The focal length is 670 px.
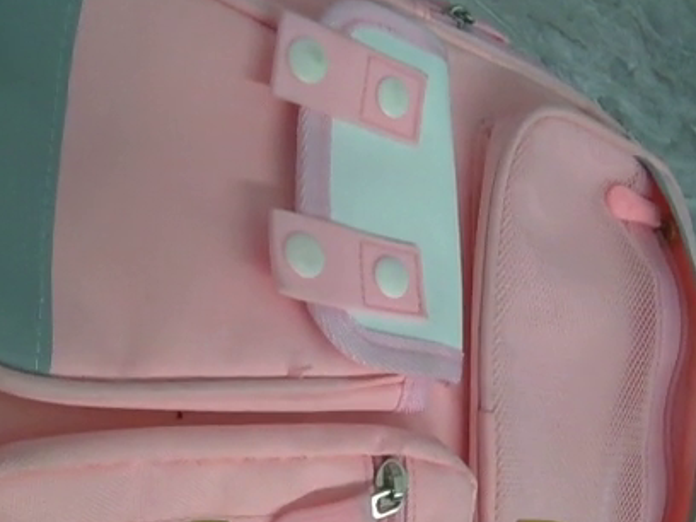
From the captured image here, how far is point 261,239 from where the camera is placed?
0.613 feet

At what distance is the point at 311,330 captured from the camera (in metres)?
0.188

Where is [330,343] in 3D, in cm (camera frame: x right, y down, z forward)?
(-0.5, 2.4, 18.9)

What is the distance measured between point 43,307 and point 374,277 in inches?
3.58

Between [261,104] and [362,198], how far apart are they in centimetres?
4.0

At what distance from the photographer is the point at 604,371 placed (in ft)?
0.888

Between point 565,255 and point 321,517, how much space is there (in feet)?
0.471

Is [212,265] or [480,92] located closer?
[212,265]

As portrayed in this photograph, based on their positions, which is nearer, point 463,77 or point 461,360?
point 461,360

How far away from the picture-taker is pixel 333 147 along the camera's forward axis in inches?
8.01

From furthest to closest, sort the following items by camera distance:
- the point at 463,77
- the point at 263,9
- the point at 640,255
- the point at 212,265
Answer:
1. the point at 640,255
2. the point at 463,77
3. the point at 263,9
4. the point at 212,265

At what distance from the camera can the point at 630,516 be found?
10.55 inches

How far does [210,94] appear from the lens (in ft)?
0.616

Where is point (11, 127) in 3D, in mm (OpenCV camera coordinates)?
(-76, -30, 154)

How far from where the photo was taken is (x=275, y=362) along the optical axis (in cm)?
17.9

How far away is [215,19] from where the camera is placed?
19.2cm

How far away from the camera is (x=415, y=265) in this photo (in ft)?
0.697

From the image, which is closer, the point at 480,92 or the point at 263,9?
the point at 263,9

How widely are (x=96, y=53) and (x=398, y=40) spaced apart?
98 millimetres

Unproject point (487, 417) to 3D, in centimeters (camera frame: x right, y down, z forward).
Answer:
(4.7, 5.3, 22.4)

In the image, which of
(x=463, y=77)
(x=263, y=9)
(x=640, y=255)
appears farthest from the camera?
(x=640, y=255)

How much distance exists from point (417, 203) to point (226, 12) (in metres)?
0.081

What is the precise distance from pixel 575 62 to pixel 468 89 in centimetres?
27.8
